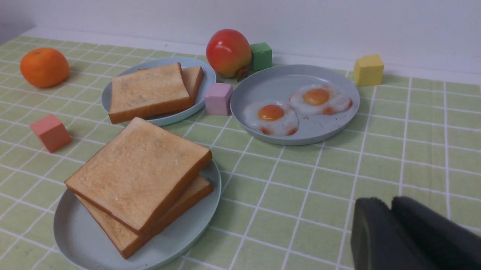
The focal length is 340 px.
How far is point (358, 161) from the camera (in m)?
0.421
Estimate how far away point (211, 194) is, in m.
0.397
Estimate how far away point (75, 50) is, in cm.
73.7
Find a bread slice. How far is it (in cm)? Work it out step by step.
Location: (134, 178)
Edge pixels: (102, 210), (172, 133)
Apparent size = sqrt((172 - 102)^2 + (210 - 133)^2) = 104 px
True size: about 11.6 cm
Distance from the camera = focal length * true size / apparent size = 340 * 11.6 / 104 = 37.9 cm
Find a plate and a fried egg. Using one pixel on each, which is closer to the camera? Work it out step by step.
Plate: at (271, 84), depth: about 55.7 cm
Fried egg: at (271, 116), depth: about 48.5 cm
Comparison: 48.5 < 55.7
Answer: fried egg
